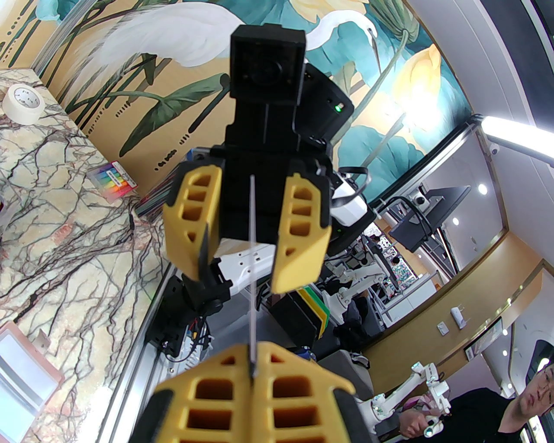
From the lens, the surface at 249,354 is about 3.1 in away.
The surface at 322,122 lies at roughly 9.4 in from the camera.
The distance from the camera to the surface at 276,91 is 6.2 in.
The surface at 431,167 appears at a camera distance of 27.8 in.
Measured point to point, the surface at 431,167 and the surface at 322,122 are 26.0 in apart.
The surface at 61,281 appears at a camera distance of 14.4 in.
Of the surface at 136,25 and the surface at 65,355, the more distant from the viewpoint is the surface at 136,25.
